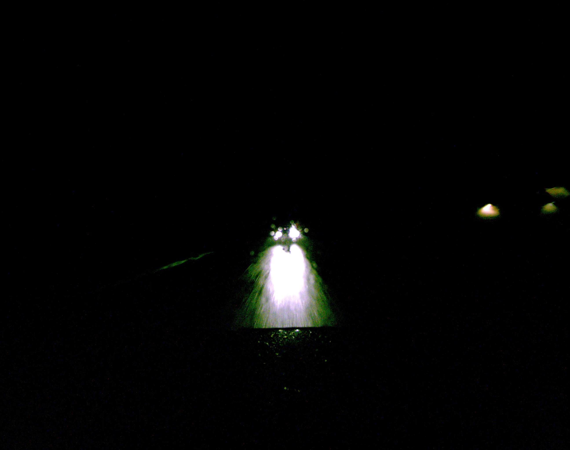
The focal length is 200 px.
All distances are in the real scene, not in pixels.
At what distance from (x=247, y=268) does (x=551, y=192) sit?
104m

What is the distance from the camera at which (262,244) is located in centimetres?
1857

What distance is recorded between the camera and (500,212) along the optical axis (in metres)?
47.7

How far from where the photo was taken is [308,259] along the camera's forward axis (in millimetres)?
9737

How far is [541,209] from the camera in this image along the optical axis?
47.4 metres

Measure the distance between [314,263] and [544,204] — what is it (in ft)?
235

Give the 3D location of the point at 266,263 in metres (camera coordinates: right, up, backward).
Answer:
(-0.89, -1.65, -9.15)

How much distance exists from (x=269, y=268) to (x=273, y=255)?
3608mm

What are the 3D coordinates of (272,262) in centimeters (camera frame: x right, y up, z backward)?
(-65, -161, -917)

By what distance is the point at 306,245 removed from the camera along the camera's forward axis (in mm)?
16243

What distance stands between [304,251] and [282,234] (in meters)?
6.14

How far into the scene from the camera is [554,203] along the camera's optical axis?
47.3 m

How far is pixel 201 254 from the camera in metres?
12.0

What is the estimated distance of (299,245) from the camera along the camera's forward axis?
16969mm

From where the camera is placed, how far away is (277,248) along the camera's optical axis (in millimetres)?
15291

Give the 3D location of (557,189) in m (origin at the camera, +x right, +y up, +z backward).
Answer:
(85.54, 11.73, -63.03)

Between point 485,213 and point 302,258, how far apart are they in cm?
6013
